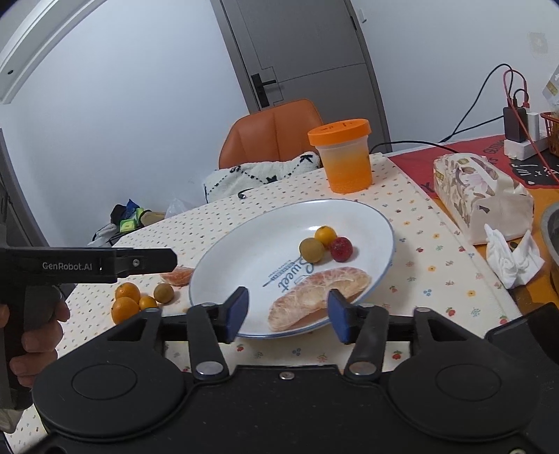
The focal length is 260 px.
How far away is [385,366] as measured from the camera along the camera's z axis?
15.2 cm

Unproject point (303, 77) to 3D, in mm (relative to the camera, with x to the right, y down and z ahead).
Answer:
(109, -1002, 1498)

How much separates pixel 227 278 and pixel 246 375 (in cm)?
23.8

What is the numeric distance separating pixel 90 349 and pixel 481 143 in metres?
0.679

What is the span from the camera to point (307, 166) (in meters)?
0.839

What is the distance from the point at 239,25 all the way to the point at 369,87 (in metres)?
0.974

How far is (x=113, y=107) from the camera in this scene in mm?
1501

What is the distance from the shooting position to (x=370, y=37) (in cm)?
126.0

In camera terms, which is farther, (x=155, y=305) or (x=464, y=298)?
(x=155, y=305)

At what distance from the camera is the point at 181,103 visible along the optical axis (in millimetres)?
1550

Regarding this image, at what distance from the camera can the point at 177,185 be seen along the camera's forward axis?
1.832m

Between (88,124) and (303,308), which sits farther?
(88,124)

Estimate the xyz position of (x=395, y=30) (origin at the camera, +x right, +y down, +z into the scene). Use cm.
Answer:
(54.7, -100.8, 93.4)

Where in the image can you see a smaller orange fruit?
(148, 302)

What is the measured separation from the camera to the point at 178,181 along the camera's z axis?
1.815 metres

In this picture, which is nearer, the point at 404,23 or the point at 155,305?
the point at 155,305

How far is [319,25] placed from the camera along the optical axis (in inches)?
51.77

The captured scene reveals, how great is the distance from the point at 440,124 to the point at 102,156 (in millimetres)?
2316
